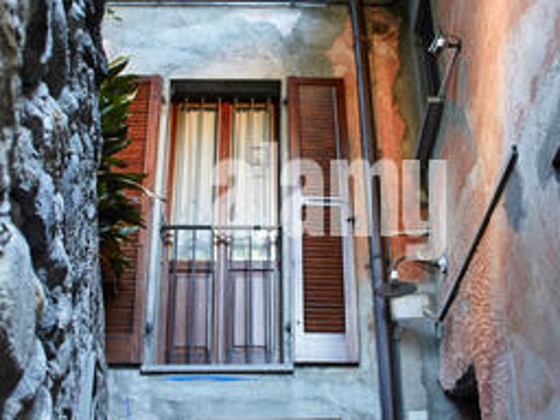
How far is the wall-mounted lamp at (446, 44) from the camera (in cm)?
513.3
